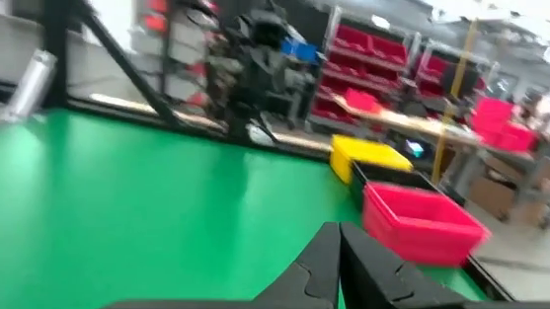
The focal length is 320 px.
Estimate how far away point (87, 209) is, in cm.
35.6
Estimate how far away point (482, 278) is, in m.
0.429
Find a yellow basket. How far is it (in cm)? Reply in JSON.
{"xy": [346, 144], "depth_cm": 70.8}
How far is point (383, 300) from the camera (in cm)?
6.1
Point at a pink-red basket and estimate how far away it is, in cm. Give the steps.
Position in the image: (439, 237)
Edges: (364, 217), (487, 237)
Size in the image = sqrt((487 - 364)^2 + (237 - 217)^2) = 125 px
Physical size: about 16.8 cm
Depth = focal length * physical size / size in the image = 320 * 16.8 / 125 = 43.0 cm
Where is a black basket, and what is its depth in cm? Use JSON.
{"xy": [380, 174], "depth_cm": 62.0}
